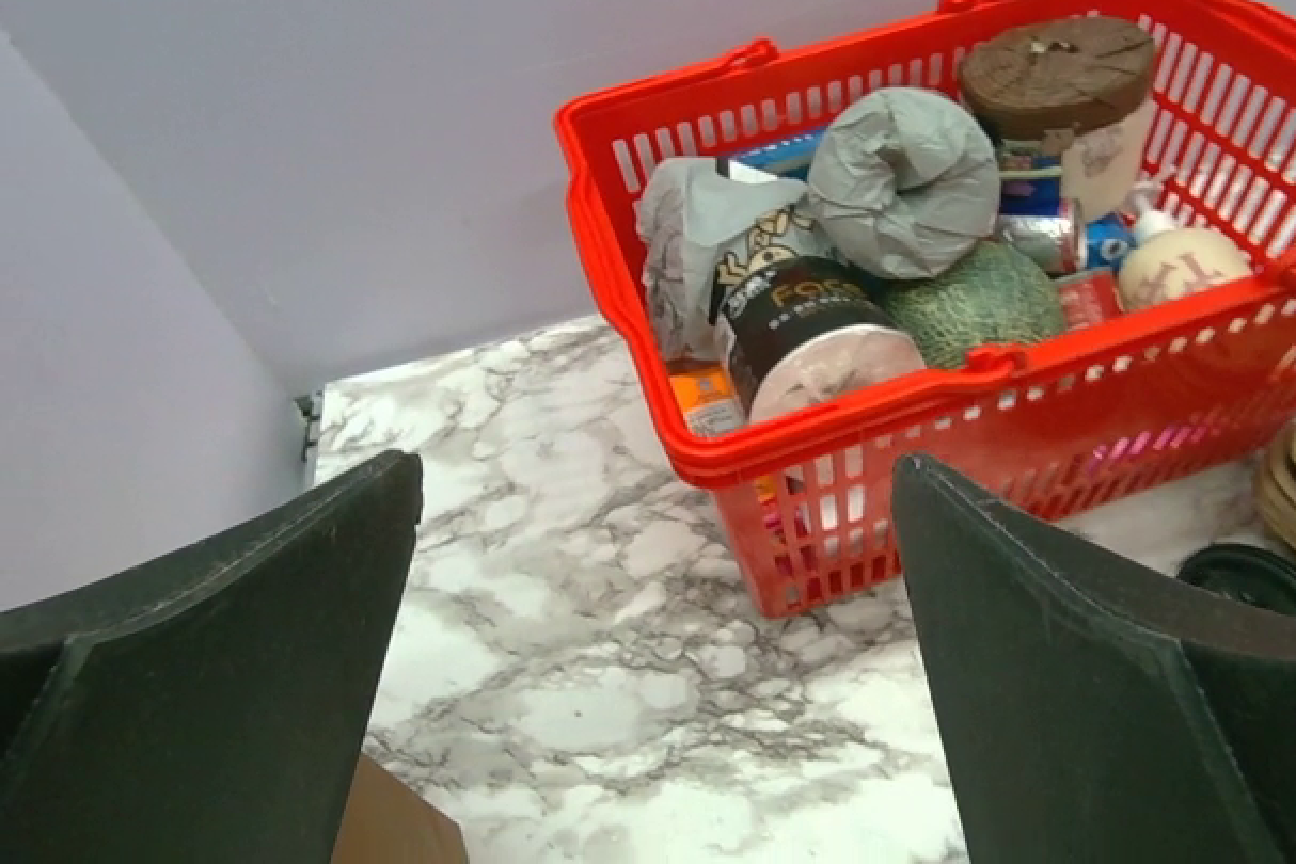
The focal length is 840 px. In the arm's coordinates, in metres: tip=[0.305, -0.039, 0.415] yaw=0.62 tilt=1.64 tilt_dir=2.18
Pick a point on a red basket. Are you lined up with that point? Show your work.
Red basket: pixel (1075, 421)
Going straight down, the gripper lands: below the image
Gap right in the image ≈ 0.182 m
Gap up in the image ≈ 0.192 m
Image right, in the arm's axes = (cos(yaw), sin(yaw)) = (cos(0.62), sin(0.62)) = (0.814, 0.581)
Image up, in the arm's axes = (-sin(yaw), cos(yaw)) = (-0.581, 0.814)
Move = gap right × image right + gap up × image up = 0.182 × (0.814, 0.581) + 0.192 × (-0.581, 0.814) = (0.037, 0.262) m
Target = tip + move = (0.305, -0.039) + (0.037, 0.262) = (0.342, 0.223) m
Distance to move = √(0.037² + 0.262²) = 0.265 m
Lined up (within 0.02 m)? 0.265 ≥ 0.02, so no
